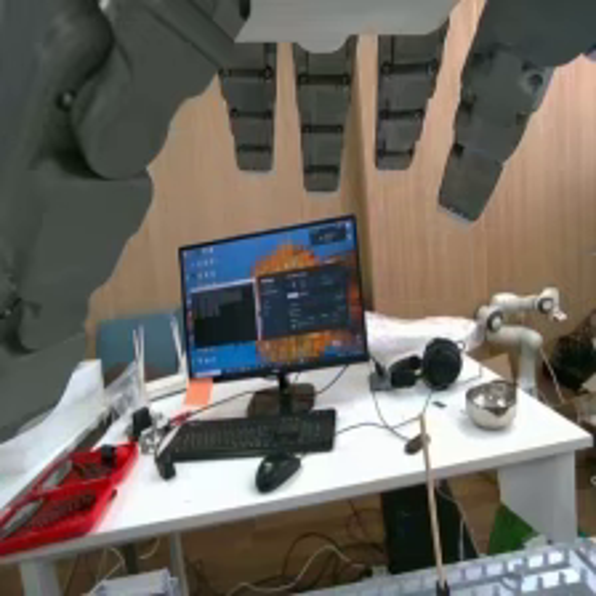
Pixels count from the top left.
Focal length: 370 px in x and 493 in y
> Which one is closer up, the monitor or the metal bowl?
Looks like the metal bowl.
> How wide is the metal bowl from the gripper's point of view?
Approximately 103 millimetres.
